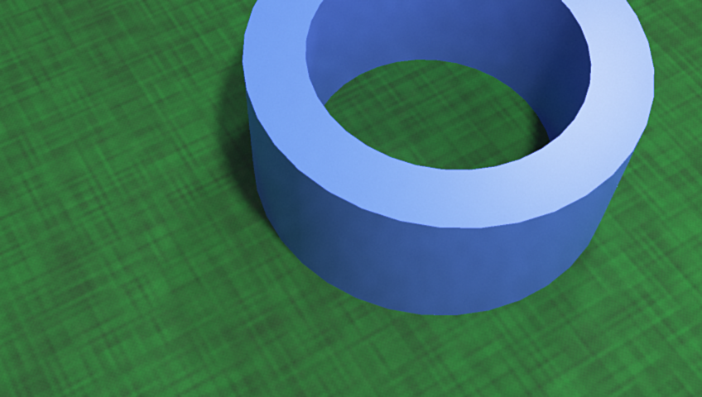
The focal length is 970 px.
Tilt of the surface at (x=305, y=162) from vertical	90°
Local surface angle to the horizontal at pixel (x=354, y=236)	90°
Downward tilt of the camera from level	58°
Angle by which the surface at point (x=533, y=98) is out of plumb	0°
